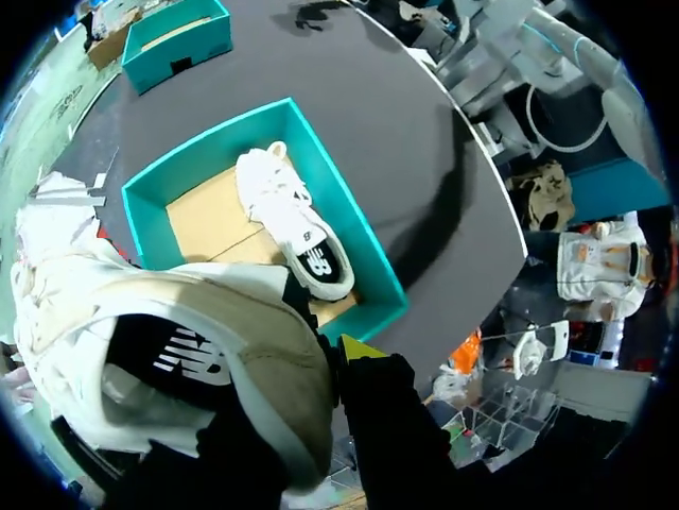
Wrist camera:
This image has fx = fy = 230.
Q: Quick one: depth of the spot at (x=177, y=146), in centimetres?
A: About 35.9 centimetres from the camera.
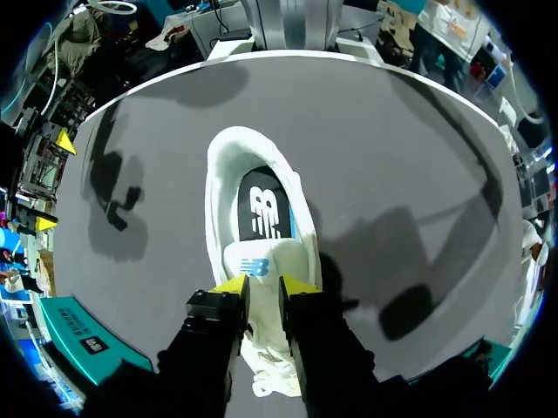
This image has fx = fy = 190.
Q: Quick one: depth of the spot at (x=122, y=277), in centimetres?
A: About 22.9 centimetres from the camera.
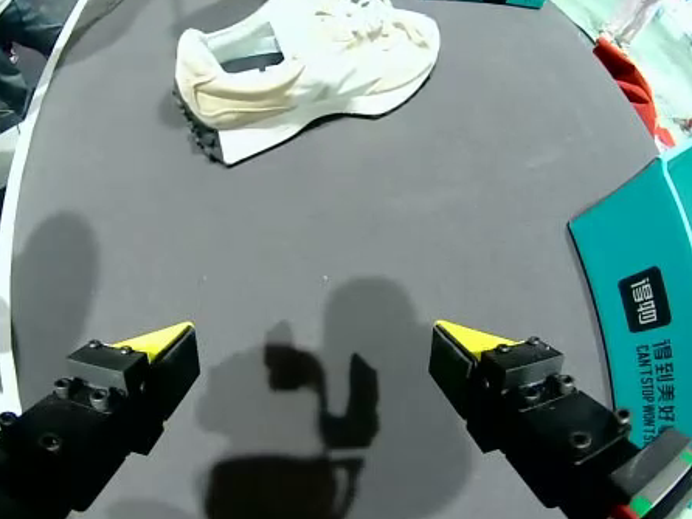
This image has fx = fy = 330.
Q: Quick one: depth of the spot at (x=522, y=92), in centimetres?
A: About 34.6 centimetres from the camera.
